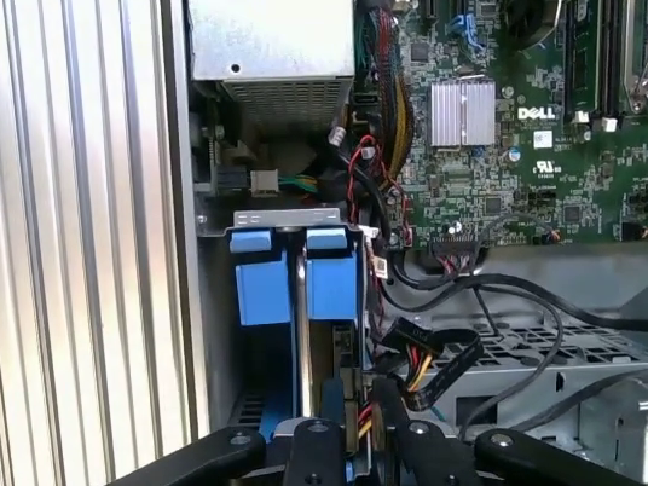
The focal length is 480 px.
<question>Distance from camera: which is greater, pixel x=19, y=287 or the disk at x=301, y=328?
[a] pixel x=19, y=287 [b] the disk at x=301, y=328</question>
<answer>a</answer>
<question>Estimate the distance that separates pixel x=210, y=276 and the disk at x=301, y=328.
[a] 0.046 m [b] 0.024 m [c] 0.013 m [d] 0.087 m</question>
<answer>a</answer>
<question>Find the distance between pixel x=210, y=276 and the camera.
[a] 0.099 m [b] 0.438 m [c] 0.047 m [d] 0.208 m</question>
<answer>d</answer>
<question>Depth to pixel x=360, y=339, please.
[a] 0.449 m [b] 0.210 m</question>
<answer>b</answer>
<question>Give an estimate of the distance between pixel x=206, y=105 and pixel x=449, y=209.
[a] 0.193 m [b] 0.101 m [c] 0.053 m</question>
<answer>a</answer>
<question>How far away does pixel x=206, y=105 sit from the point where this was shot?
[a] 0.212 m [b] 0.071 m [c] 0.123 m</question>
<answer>a</answer>
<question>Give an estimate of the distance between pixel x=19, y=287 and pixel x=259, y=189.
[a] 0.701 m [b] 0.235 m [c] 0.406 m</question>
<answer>b</answer>
